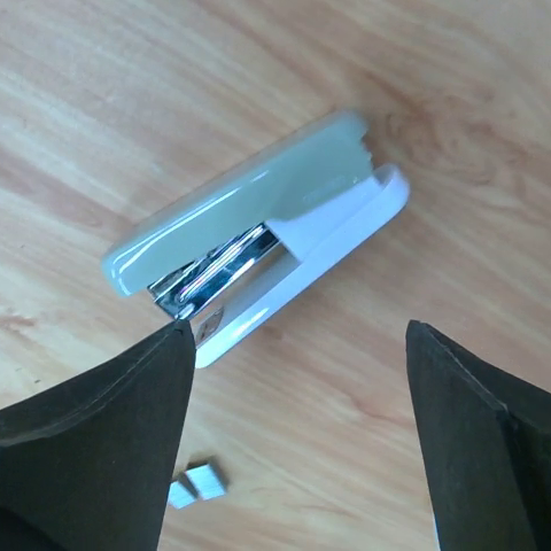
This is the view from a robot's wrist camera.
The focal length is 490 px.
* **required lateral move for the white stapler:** left
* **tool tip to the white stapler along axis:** 34 mm
